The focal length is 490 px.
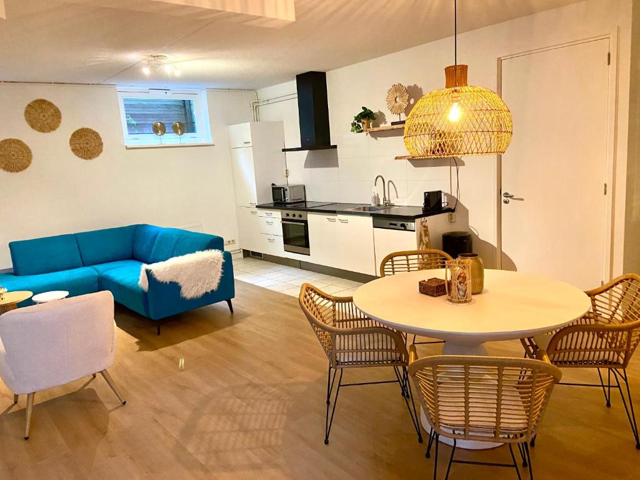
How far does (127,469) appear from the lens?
2477 millimetres

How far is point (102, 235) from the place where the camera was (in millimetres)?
5852

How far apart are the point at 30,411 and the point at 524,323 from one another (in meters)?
2.78

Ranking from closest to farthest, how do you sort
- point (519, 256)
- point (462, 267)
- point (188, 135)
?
point (462, 267) < point (519, 256) < point (188, 135)

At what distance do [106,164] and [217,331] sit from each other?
312cm

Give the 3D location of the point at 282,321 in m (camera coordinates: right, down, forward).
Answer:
(-0.35, 0.77, 4.57)

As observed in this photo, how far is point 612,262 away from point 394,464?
2738 mm

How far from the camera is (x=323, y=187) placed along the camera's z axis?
6668 mm

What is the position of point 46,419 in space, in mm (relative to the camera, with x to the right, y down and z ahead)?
(-1718, 1129, 3049)

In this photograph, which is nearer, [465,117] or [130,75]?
[465,117]

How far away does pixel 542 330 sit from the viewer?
2.00m

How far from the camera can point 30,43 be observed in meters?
3.93

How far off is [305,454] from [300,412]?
42 centimetres

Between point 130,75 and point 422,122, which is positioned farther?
point 130,75

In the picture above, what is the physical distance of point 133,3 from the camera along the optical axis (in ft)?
8.71

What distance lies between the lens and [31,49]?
412cm

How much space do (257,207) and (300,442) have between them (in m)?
4.73

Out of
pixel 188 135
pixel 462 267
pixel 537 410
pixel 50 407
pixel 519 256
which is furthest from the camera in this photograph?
pixel 188 135

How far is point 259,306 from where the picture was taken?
507cm

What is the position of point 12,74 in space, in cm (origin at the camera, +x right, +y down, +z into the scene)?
(-324, -174, 511)

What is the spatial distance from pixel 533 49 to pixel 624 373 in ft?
9.48

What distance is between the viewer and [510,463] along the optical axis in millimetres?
2273

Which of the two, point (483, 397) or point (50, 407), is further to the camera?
point (50, 407)
